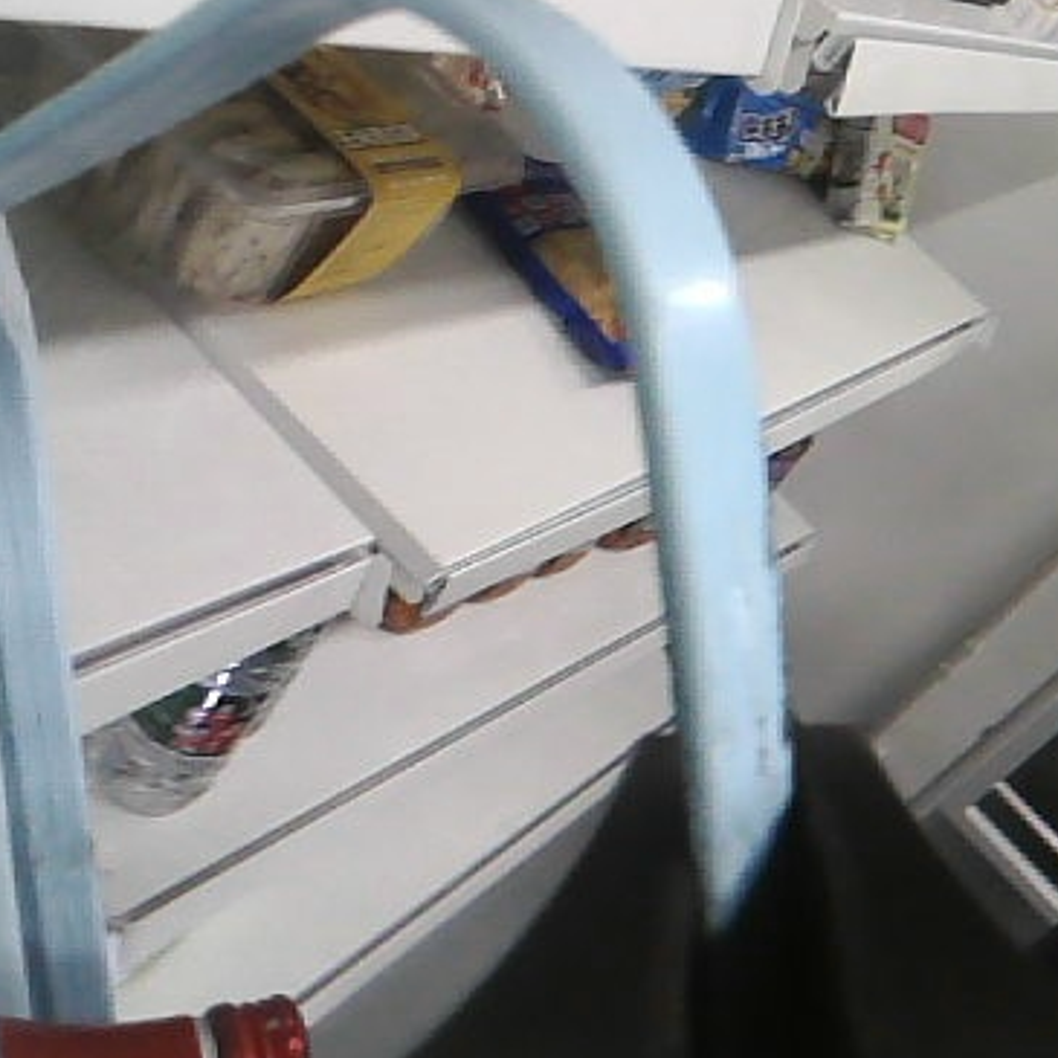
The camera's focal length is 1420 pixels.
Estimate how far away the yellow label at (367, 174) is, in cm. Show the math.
Actual size: about 10.7 cm
Endpoints: (361, 68), (373, 274)
Size in the image = sqrt((373 - 361)^2 + (274 - 68)^2) = 206 px
Depth = focal length * actual size / size in the image = 1420 * 10.7 / 206 = 73.8 cm
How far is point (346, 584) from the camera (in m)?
0.624
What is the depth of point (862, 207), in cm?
126.9
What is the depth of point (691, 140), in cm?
118.0
